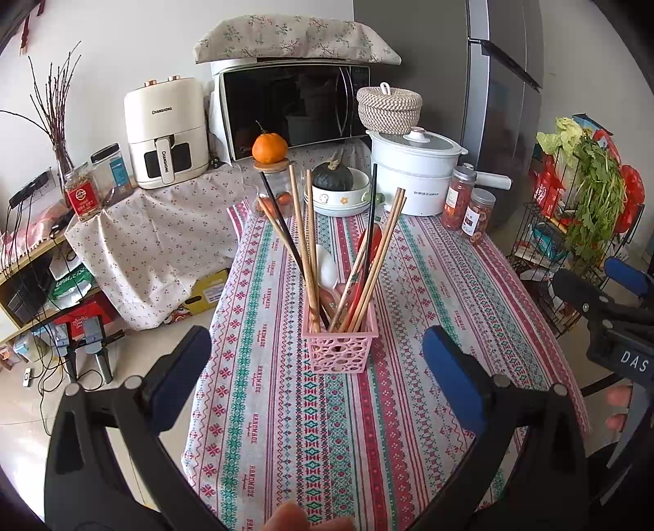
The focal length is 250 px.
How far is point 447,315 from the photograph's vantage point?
1.177ft

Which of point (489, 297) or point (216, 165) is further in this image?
point (216, 165)

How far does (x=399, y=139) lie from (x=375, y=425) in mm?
560

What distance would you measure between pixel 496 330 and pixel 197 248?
774 mm

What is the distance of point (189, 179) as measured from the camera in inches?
23.67

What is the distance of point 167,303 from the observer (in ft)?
2.030

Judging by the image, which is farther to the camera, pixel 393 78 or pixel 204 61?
pixel 393 78

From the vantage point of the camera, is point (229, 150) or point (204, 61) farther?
point (229, 150)

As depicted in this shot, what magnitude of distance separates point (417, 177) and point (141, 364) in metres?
0.926

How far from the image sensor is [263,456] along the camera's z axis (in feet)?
0.700

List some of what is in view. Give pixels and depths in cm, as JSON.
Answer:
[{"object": "patterned tablecloth", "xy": [429, 294], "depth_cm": 39.5}, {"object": "white spoon", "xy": [327, 270], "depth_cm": 26.8}, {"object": "pink perforated basket", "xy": [338, 347], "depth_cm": 26.7}]

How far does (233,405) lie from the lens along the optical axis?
0.264 metres

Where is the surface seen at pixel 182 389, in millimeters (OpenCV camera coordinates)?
(-50, 50, 75)

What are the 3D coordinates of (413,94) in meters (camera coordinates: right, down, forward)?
(0.244, -0.406, 0.498)

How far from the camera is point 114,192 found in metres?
0.505

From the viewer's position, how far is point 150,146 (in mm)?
490

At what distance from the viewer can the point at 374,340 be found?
13.29 inches

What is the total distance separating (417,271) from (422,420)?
0.273 m
